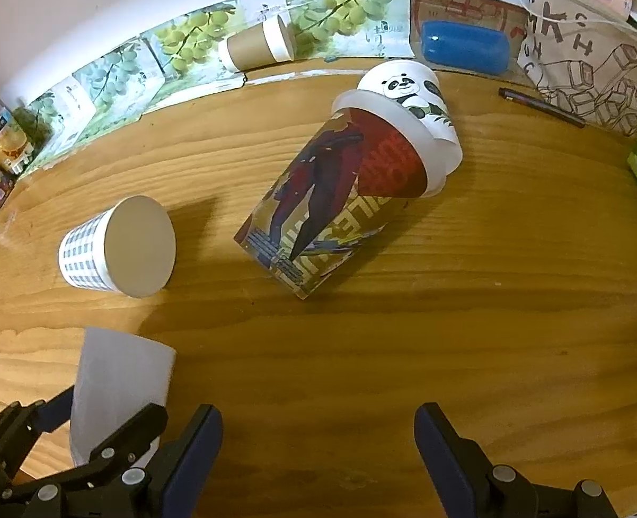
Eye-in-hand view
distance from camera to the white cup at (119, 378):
15 cm
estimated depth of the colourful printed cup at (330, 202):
16 cm
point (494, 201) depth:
23 cm
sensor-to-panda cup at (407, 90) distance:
21 cm
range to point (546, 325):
17 cm
